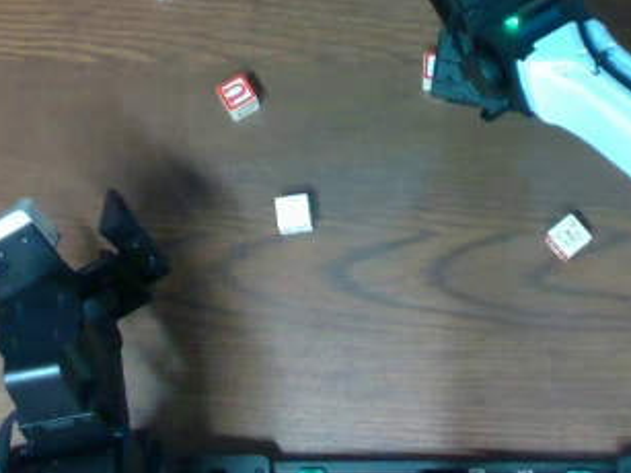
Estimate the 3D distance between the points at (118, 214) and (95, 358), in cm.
13.9
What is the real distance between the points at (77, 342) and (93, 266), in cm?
11.0
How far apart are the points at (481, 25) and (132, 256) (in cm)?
32.7
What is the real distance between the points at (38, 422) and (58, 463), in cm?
3.0
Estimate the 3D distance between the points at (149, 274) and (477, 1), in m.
0.343
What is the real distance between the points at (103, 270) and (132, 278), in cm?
2.5
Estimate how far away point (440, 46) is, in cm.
82.3
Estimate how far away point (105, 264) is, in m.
0.706
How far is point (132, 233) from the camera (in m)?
0.732
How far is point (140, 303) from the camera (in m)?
0.747
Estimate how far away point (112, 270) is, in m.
0.712
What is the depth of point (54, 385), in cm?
58.3
